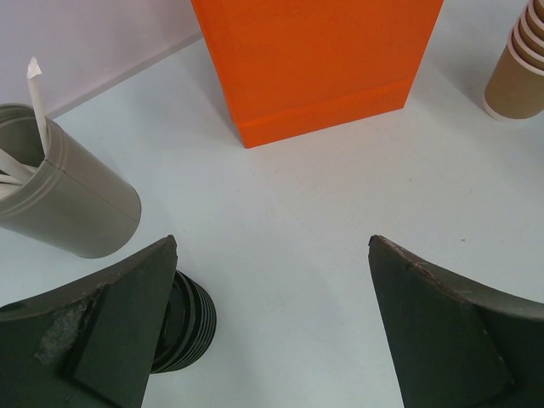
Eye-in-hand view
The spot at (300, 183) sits 398 mm from the camera.
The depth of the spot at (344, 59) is 320 mm.
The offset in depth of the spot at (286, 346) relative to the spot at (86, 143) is -125 mm.
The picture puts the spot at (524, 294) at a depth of 326 mm.
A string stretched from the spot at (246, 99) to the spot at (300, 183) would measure 116 mm.
